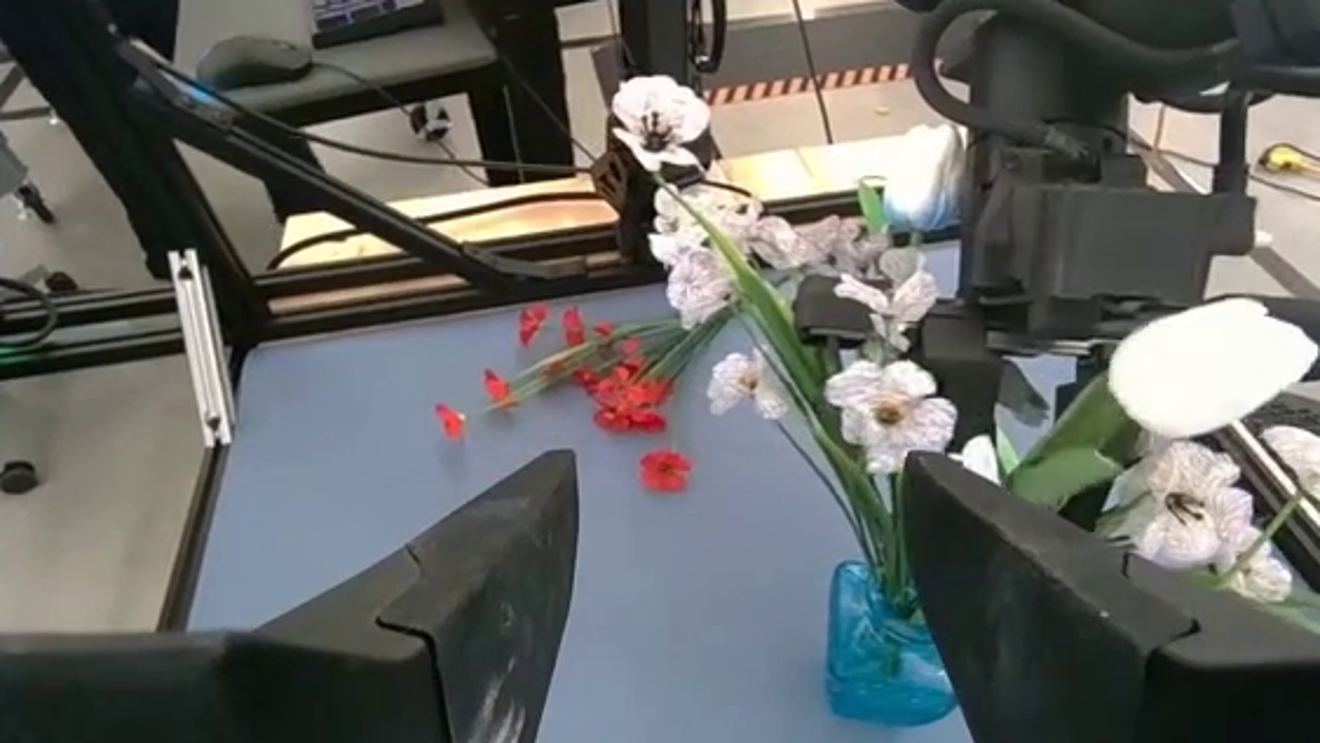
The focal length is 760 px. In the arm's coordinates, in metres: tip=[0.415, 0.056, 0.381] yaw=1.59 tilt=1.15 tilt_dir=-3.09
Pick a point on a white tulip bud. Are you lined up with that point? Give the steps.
White tulip bud: pixel (1208, 366)
Spot straight below the gripper: below the picture
Offset right in the picture ~ 0.126 m
Offset up in the picture ~ 0.075 m
Picture right, in the arm's axes = (cos(yaw), sin(yaw)) = (cos(1.59), sin(1.59)) = (-0.019, 1.000)
Picture up, in the arm's axes = (-sin(yaw), cos(yaw)) = (-1.000, -0.019)
Move = offset right * picture right + offset up * picture up = 0.126 * (-0.019, 1.000) + 0.075 * (-1.000, -0.019) = (-0.077, 0.125) m
Goal = tip + move = (0.415, 0.056) + (-0.077, 0.125) = (0.338, 0.181) m
Distance to move = sqrt((-0.077)**2 + 0.125**2) = 0.147 m
Lined up (within 0.02 m)? 0.147 >= 0.02, so no
